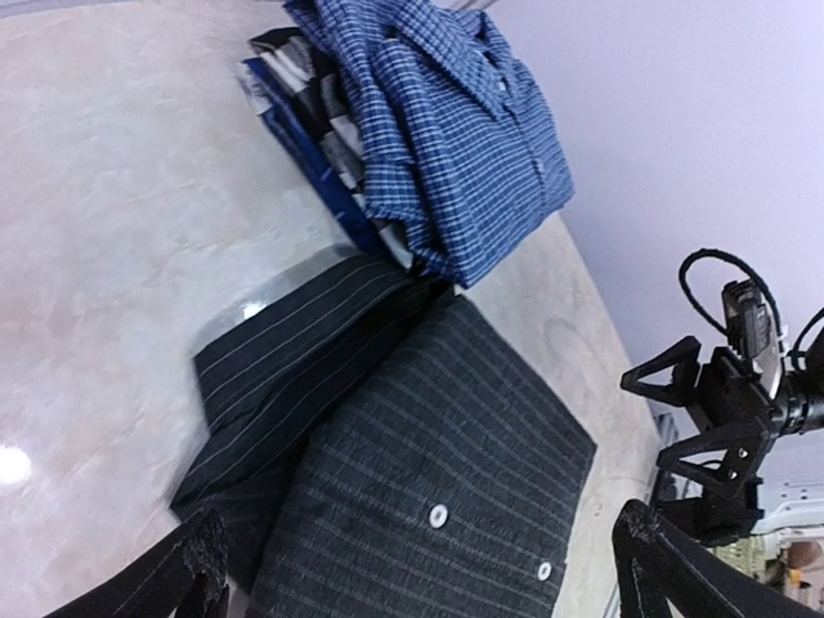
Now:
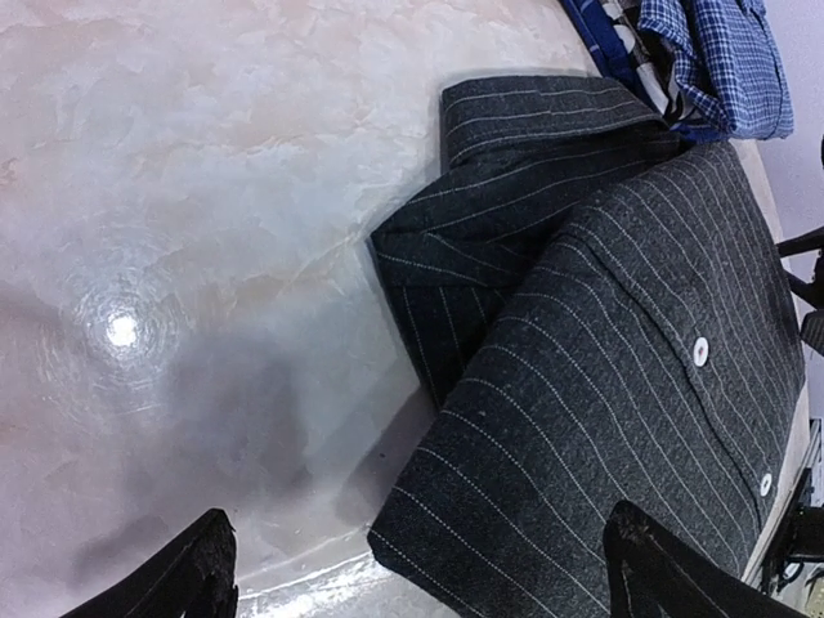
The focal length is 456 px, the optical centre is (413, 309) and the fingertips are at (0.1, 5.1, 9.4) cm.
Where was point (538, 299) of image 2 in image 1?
[285, 539]
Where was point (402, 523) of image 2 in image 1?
out of view
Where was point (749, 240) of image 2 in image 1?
[493, 384]
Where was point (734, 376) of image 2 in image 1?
[487, 509]
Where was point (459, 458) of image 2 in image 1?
out of view
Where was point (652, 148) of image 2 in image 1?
[401, 307]
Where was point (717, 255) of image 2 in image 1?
[451, 423]
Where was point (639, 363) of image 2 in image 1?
[376, 552]
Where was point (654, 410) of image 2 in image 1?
[400, 574]
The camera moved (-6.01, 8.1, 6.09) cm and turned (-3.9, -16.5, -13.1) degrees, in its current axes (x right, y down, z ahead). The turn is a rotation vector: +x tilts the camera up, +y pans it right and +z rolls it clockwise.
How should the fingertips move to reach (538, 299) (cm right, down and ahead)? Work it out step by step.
Match in image 1: (285, 539)
Lens distortion: too large to triangulate
Estimated depth ~ 13.4 cm
Right of the camera = (x - centre x) * depth / focal length = (538 - 413) * 13.4 / 456 = 3.7 cm
Down from the camera = (y - centre y) * depth / focal length = (299 - 309) * 13.4 / 456 = -0.3 cm
Offset = (right, down, depth) - fingertips = (3.7, -0.3, 13.4) - (0.1, 5.1, 9.4) = (3.6, -5.4, 4.0) cm
Between the fingers? no
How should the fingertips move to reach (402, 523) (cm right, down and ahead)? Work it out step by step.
Match in image 1: out of view, so can't triangulate
Estimated depth ~ 10.3 cm
Right of the camera ~ -0.3 cm
Down from the camera ~ 5.2 cm
Offset = (right, down, depth) - fingertips = (-0.3, 5.2, 10.3) - (0.1, 5.1, 9.4) = (-0.4, 0.1, 0.9) cm
Between the fingers? maybe
